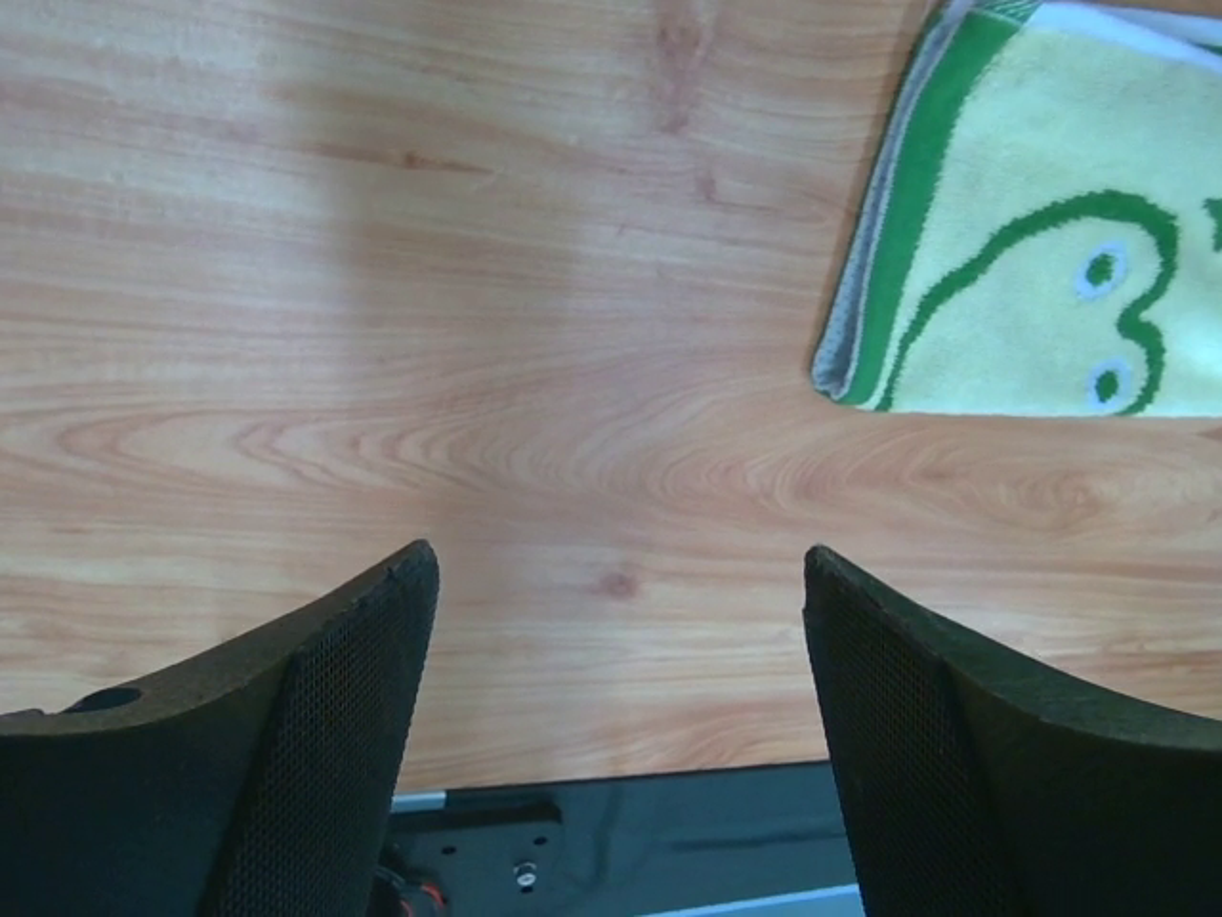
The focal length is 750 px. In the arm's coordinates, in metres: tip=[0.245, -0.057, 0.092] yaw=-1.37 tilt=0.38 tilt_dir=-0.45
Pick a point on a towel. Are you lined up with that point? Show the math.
Towel: pixel (1033, 266)
Going straight down, the gripper lands at: (550, 381)
Error right in the picture ~ 0.150 m
Error up in the picture ~ 0.029 m
Picture right, in the arm's axes = (cos(yaw), sin(yaw)) = (cos(-1.37), sin(-1.37)) = (0.199, -0.980)
Picture up, in the arm's axes = (-sin(yaw), cos(yaw)) = (0.980, 0.199)
Move = error right * picture right + error up * picture up = 0.150 * (0.199, -0.980) + 0.029 * (0.980, 0.199) = (0.058, -0.141) m
Target = tip + move = (0.245, -0.057) + (0.058, -0.141) = (0.303, -0.198) m
Length of the move = sqrt(0.058**2 + (-0.141)**2) = 0.152 m
Lined up (within 0.02 m)? 0.152 >= 0.02, so no
